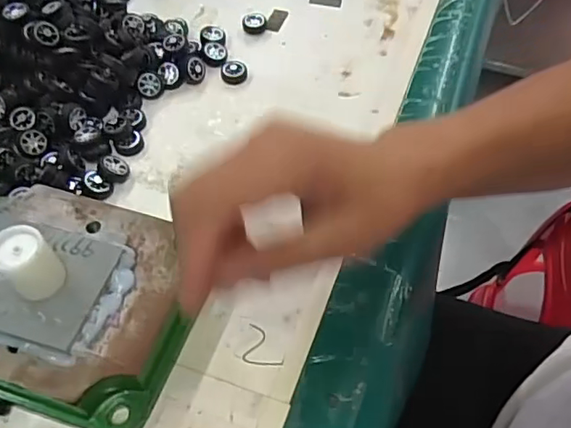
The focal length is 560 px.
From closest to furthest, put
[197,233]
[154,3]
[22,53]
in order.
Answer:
[197,233]
[22,53]
[154,3]

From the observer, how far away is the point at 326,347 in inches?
12.17

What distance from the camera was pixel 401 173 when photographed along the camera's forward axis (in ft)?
0.85

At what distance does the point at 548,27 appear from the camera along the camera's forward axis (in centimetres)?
171.3

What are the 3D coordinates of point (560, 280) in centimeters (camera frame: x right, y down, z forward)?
(40.9, 10.0, 80.9)

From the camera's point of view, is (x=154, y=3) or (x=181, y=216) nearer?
(x=181, y=216)

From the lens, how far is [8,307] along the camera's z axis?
284mm

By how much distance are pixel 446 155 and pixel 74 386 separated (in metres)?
0.21

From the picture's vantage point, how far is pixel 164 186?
37.6 centimetres

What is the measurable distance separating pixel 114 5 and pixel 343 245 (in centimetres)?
32.9

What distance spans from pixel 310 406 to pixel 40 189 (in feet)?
0.66

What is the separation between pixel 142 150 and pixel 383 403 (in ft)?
0.76

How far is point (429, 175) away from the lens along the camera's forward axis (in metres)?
0.27

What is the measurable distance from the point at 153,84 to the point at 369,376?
0.26m

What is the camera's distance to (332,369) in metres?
0.30

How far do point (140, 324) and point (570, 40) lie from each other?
1.87m

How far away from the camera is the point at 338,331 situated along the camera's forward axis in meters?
0.32

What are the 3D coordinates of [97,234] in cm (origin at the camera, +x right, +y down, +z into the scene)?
(-10.5, 1.2, 31.9)

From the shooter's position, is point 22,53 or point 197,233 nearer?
point 197,233

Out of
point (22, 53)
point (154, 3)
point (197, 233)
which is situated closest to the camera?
point (197, 233)

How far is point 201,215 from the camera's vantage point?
8.55 inches

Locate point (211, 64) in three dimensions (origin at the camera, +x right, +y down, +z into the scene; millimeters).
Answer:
(-56, -114, 437)

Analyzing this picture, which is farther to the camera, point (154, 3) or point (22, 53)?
point (154, 3)
